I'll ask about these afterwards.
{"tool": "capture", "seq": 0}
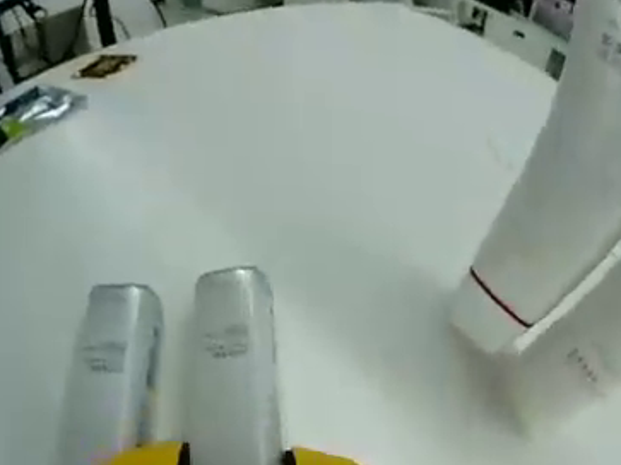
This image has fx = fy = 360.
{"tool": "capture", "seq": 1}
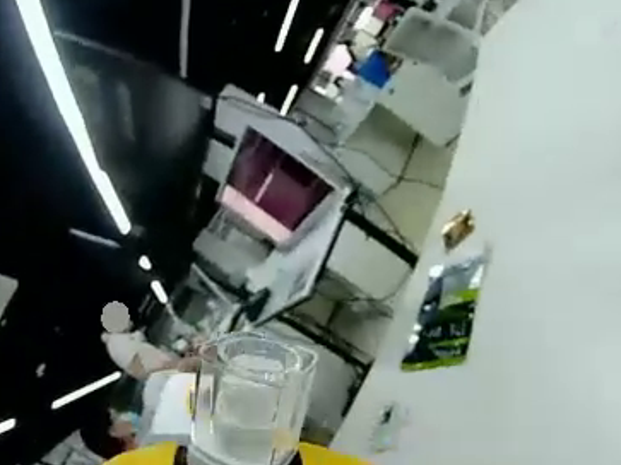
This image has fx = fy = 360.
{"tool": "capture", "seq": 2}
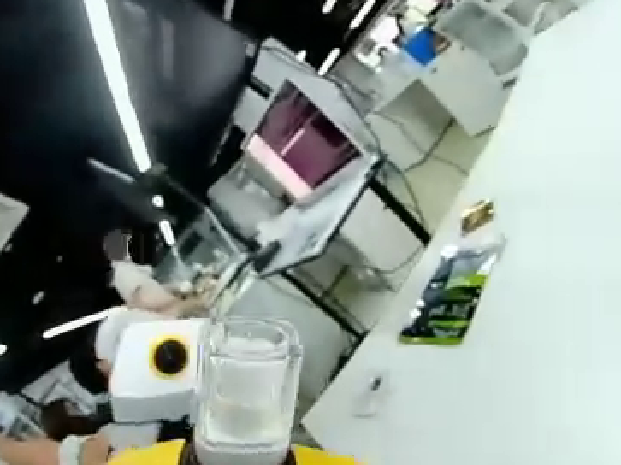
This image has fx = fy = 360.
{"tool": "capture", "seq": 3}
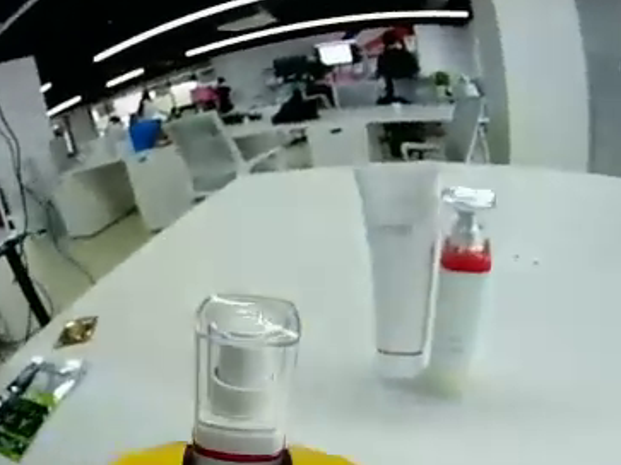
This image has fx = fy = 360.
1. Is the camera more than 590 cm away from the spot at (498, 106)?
no
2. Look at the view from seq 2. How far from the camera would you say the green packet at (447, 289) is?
42.1 cm
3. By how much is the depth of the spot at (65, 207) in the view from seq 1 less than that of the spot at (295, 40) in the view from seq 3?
222.5 cm
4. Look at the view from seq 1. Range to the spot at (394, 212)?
329.0 cm
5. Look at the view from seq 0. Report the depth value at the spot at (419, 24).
64.4 cm
